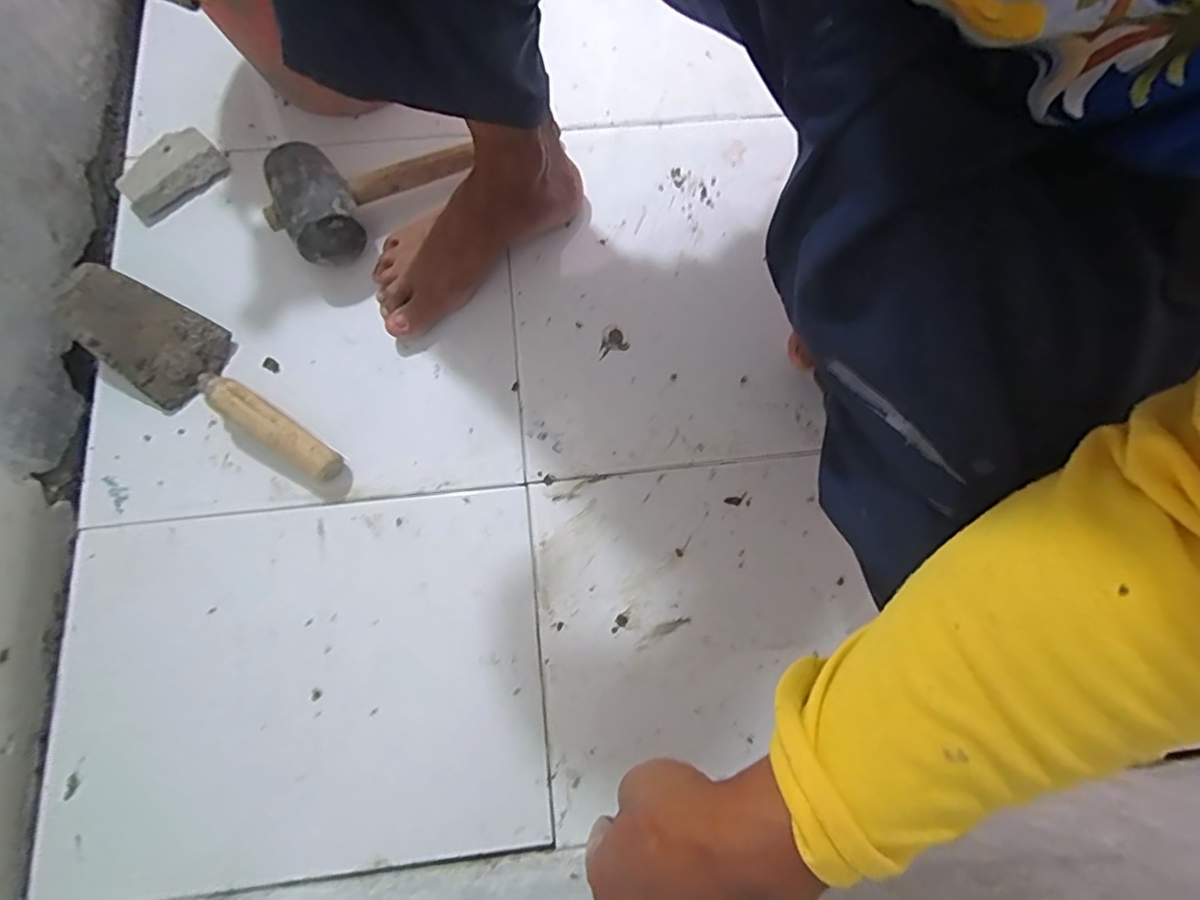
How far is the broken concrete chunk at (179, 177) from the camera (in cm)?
59.6
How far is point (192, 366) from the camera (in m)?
0.498
